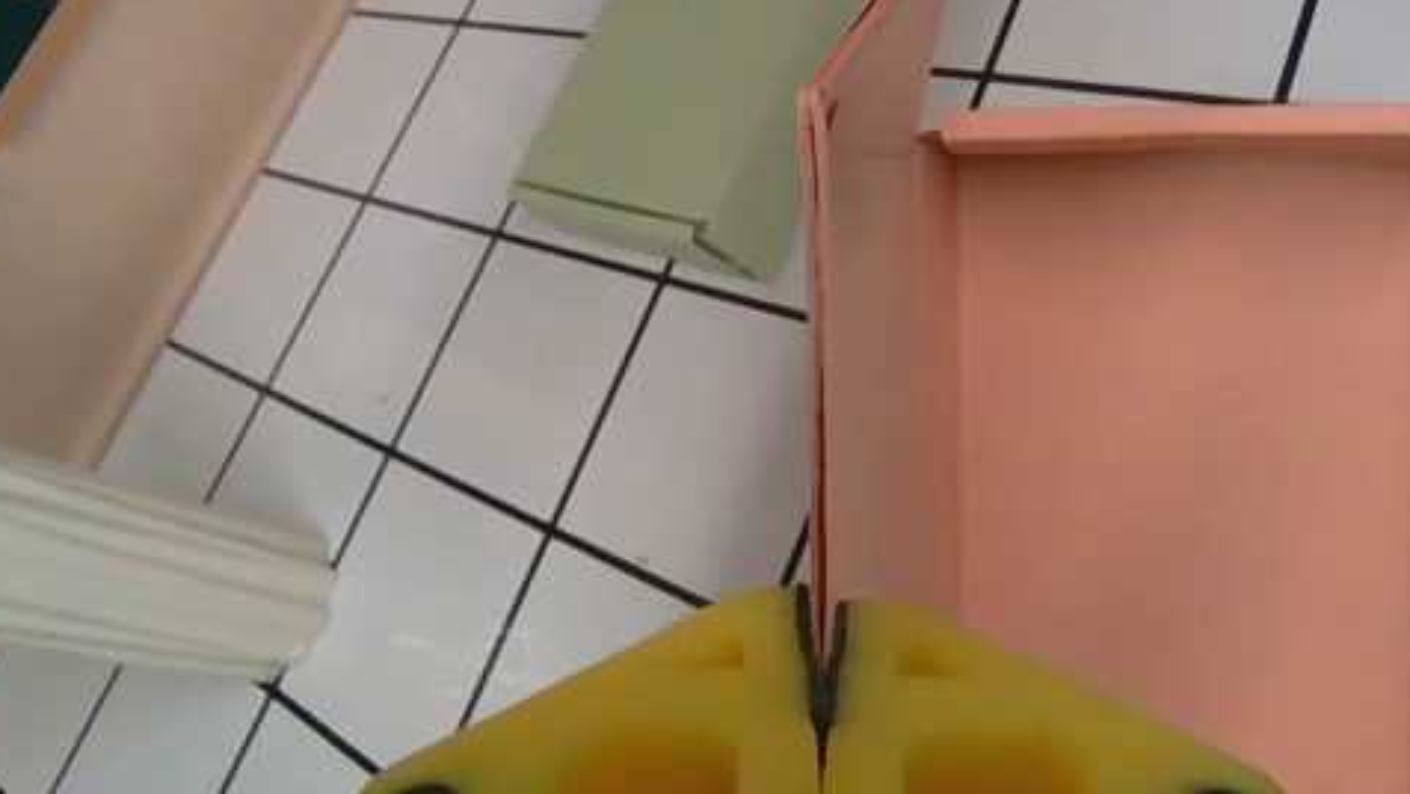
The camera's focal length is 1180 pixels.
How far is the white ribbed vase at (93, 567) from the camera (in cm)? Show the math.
Real size ≈ 5.7 cm
Edge pixels: (81, 654), (106, 481)
Apparent size = √((106 − 81)² + (654 − 481)²) = 175 px
Depth = focal length × real size ÷ apparent size = 1180 × 5.7 ÷ 175 = 38.4 cm
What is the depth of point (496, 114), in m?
0.54
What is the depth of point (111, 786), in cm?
47.4
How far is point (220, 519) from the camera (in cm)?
43.0
